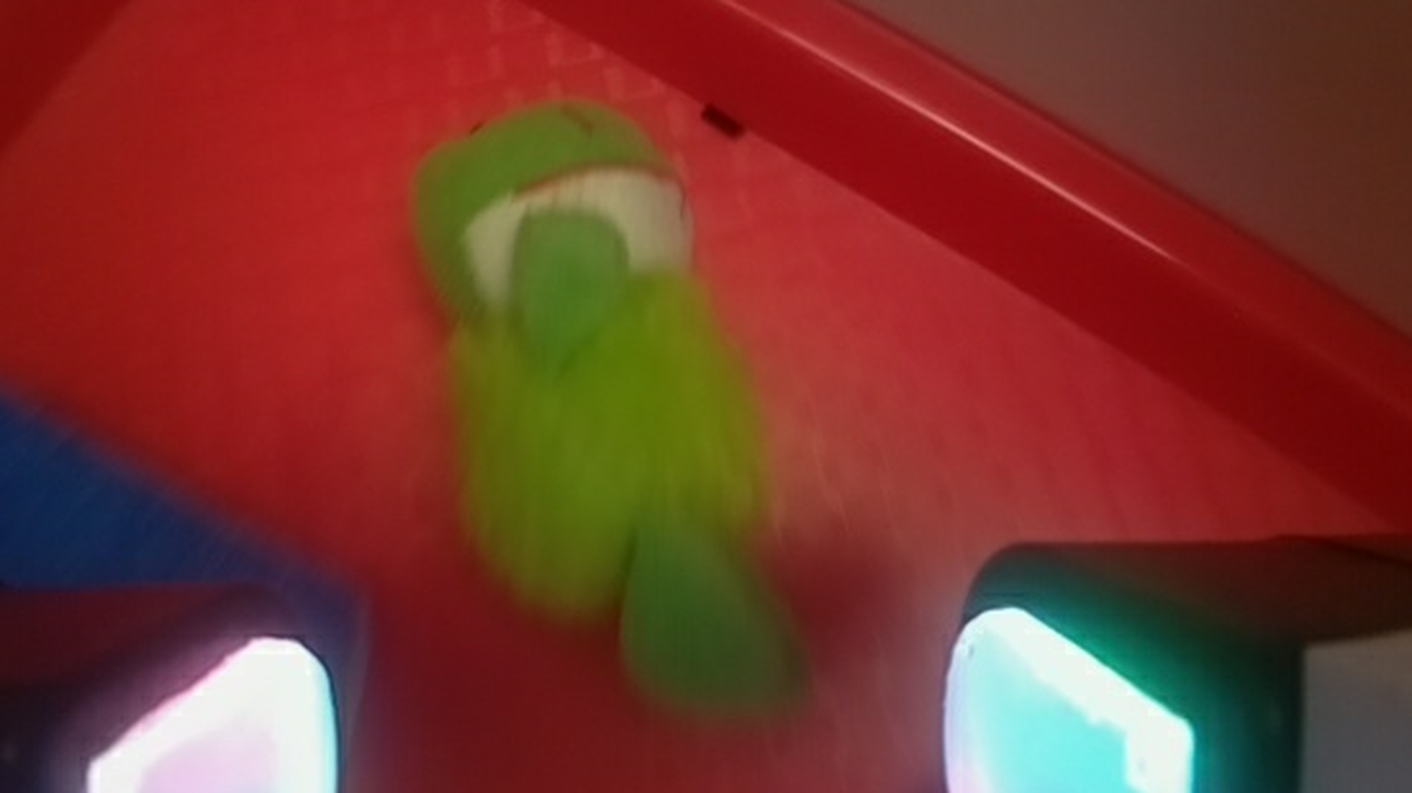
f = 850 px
How big is the green animal at column 612, row 432 along its longest side? [inches]
around 2.7 inches
will need to grip the green animal at column 612, row 432, how wide is it
[inches]
around 1.3 inches
